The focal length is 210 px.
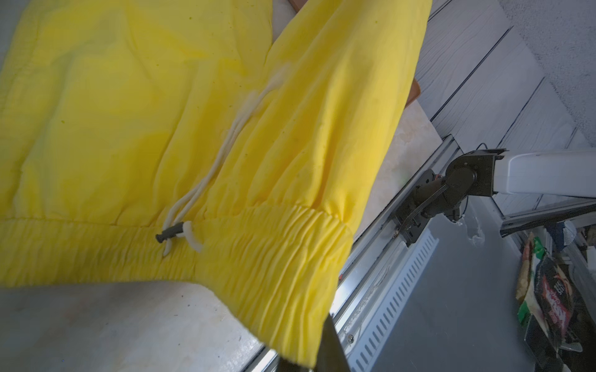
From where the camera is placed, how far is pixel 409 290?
1.251 ft

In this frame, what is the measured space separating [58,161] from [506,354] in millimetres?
821

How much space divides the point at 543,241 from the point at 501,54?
0.598 meters

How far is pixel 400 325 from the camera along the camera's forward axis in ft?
1.144

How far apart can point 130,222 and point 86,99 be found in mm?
127

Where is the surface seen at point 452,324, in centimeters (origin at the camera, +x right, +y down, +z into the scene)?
(30.1, 25.1, 41.0)

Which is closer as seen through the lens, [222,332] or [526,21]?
[222,332]

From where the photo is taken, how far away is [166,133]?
0.235 m

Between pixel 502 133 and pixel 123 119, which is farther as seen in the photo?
pixel 502 133

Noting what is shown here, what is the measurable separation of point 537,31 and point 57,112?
127.2 cm

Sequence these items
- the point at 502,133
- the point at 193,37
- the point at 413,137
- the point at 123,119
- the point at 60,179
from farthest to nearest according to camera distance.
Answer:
the point at 502,133 → the point at 413,137 → the point at 193,37 → the point at 123,119 → the point at 60,179

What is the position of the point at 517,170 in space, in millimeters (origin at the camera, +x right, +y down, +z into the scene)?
(327, -25, 312)

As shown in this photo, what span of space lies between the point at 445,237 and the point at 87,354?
0.602 metres

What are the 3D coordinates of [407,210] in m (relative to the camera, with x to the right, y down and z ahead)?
(0.219, 0.041, 0.428)

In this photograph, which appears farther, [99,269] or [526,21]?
[526,21]

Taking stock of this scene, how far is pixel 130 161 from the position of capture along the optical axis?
0.687ft

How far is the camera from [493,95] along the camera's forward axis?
679mm

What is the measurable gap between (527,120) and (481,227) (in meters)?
0.463

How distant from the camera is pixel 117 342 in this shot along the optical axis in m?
0.186

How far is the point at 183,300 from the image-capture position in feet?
0.714

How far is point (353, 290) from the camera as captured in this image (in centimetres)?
32.5

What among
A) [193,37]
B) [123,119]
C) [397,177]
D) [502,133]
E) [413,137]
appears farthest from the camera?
[502,133]

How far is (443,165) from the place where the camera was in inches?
21.66
